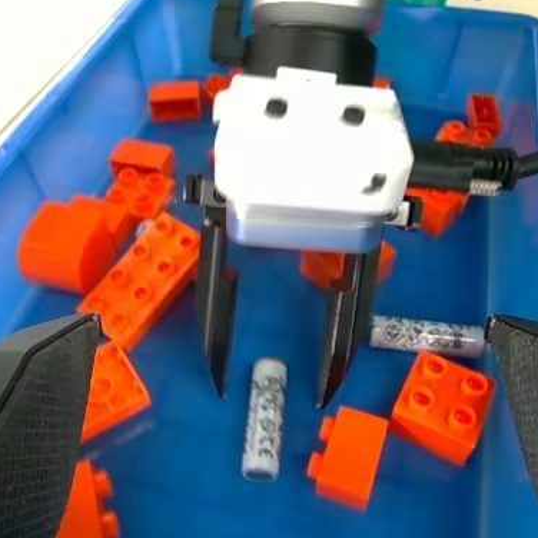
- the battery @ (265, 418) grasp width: 0.5 inches.
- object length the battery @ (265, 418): 1.8 inches.
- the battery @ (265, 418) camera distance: 8.1 inches.
